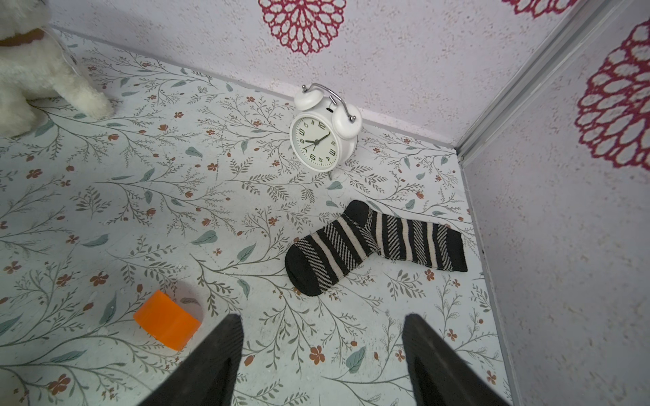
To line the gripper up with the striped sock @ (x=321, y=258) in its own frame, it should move 0.003 m to the left and 0.137 m down.
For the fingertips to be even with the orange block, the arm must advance 0.099 m.
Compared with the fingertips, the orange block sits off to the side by 0.172 m to the left.
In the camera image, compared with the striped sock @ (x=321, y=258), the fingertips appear lower.
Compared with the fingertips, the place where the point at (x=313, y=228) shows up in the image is higher.
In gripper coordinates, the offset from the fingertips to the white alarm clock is 0.001 m to the left, 0.016 m up and 0.311 m forward.
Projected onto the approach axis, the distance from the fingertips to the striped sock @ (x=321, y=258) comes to 0.202 m.
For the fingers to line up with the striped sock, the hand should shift 0.003 m to the left.
